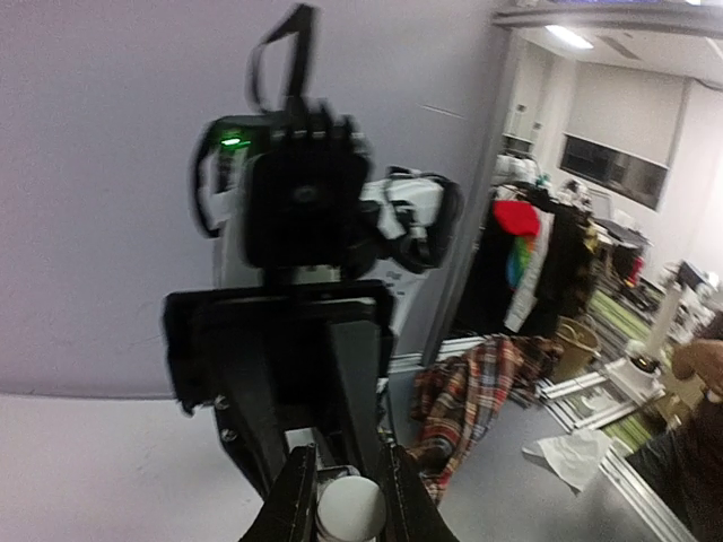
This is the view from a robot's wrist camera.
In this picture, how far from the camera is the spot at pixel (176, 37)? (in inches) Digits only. 16.8
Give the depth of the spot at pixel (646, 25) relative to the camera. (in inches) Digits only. 12.1
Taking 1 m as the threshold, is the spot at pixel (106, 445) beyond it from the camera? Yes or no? No
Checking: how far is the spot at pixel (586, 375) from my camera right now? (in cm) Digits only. 83.5
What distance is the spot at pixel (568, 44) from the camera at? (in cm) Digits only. 367.5
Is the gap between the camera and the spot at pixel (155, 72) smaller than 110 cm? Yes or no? Yes
